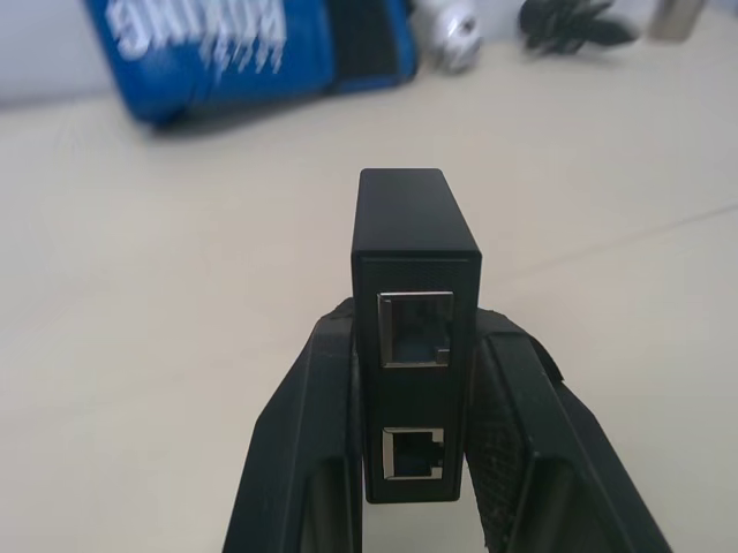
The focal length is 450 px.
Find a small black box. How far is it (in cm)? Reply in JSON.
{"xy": [416, 258], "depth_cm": 6.8}
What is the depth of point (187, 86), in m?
0.333
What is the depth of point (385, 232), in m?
0.075
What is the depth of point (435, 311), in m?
0.070
